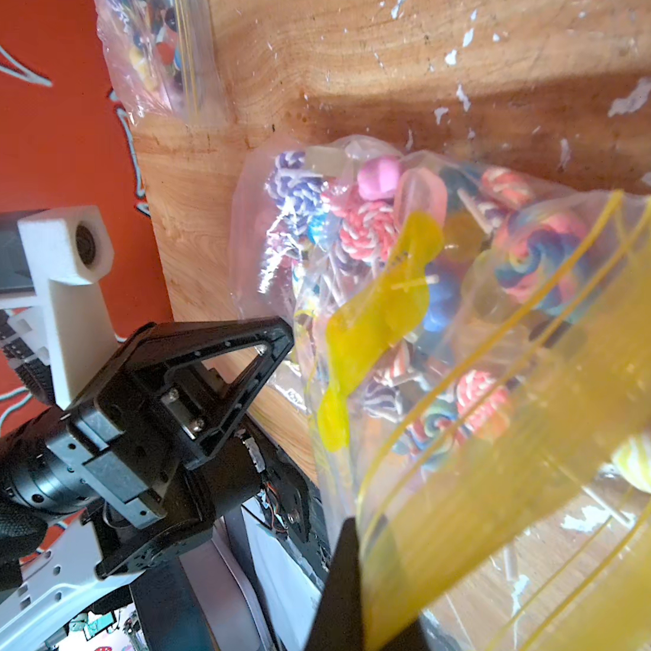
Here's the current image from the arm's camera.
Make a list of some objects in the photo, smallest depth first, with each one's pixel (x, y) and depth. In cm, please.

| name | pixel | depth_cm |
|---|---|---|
| colorful swirl lollipop | [368, 234] | 15.8 |
| colorful swirl lollipop | [297, 191] | 18.8 |

